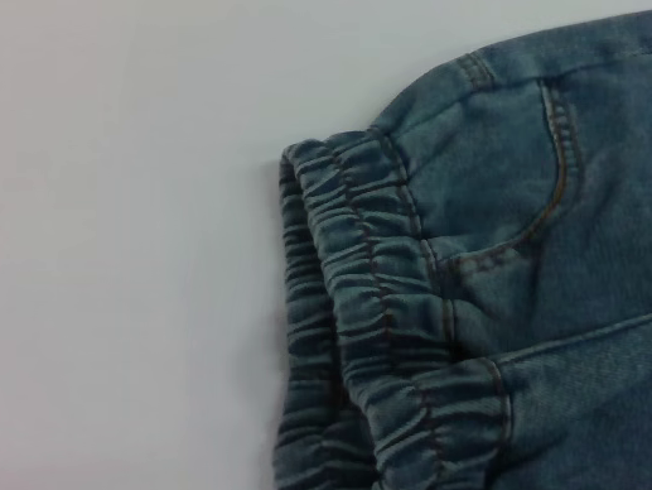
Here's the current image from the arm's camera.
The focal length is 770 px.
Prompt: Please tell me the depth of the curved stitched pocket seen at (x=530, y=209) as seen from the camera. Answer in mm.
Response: Roughly 314 mm

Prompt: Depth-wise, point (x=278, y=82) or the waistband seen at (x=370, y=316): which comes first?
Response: The waistband seen at (x=370, y=316)

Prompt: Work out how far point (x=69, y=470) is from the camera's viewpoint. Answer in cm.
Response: Roughly 27 cm

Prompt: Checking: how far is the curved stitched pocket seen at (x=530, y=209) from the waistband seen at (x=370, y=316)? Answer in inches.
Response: Roughly 3 in

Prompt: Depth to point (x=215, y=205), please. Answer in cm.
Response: Roughly 32 cm

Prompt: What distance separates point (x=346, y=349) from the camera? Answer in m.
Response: Roughly 0.27 m

